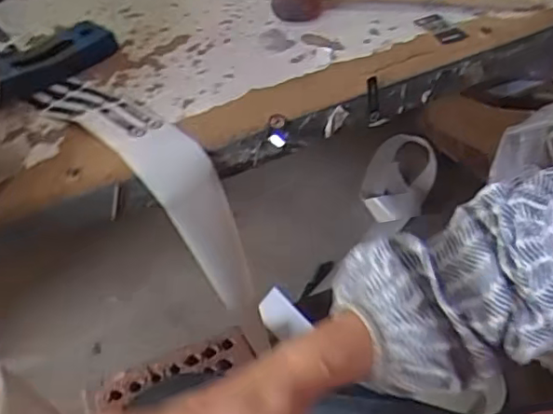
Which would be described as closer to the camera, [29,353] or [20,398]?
[20,398]

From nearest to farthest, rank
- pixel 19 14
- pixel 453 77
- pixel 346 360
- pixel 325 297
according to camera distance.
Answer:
pixel 346 360
pixel 453 77
pixel 19 14
pixel 325 297

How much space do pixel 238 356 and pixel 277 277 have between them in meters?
0.363

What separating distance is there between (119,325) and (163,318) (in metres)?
0.089

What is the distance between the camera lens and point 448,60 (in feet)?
2.057

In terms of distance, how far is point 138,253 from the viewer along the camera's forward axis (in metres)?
1.311

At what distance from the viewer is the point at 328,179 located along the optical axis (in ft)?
4.896

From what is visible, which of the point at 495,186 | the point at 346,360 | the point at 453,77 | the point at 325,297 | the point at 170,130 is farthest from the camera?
the point at 325,297

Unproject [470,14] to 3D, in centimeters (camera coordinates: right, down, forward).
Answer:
(21.7, -21.5, 67.1)

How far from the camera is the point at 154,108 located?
0.579 metres

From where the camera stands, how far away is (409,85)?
2.017 ft

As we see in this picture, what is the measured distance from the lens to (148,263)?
1330 millimetres

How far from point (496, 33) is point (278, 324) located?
25.12 inches

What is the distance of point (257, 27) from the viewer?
2.243 feet

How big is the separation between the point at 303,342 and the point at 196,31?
0.432m

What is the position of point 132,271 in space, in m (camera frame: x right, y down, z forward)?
(-0.305, 0.137, 1.325)

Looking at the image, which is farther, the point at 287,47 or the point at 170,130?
the point at 287,47

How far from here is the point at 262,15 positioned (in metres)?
0.704

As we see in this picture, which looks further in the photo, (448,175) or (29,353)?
(448,175)

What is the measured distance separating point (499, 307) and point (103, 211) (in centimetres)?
32.8

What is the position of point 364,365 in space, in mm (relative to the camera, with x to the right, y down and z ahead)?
(55, 99, 383)

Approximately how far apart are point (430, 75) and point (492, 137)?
843mm

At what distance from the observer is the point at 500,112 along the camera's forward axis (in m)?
1.338
